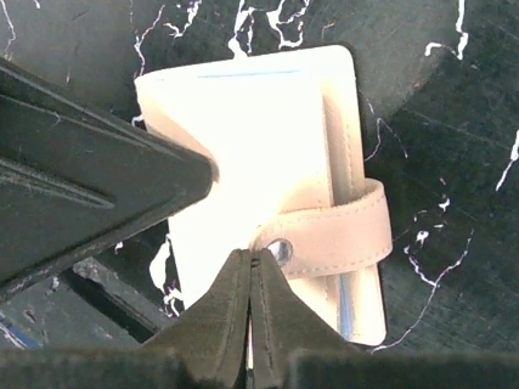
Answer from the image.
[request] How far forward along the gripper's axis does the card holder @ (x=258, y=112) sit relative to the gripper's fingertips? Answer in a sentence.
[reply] The fingertips would draw even with the card holder @ (x=258, y=112) after a forward move of 0.038 m.
